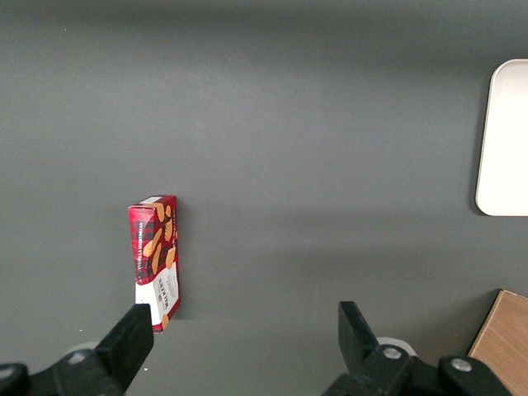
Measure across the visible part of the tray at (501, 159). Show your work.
Physical size ≈ 25.0 cm
Opposite edges: (501, 65), (501, 216)
Size in the image = 216 − 65 = 151 px
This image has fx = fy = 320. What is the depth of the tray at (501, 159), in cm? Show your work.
Distance from the camera = focal length × physical size / size in the image = 320 × 25.0 / 151 = 53.0 cm
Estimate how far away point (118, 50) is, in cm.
50.4
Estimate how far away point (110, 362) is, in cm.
10.3
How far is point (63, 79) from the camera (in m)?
0.51
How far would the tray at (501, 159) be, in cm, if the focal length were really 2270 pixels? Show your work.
Distance from the camera = focal length × physical size / size in the image = 2270 × 25.0 / 151 = 375.8 cm
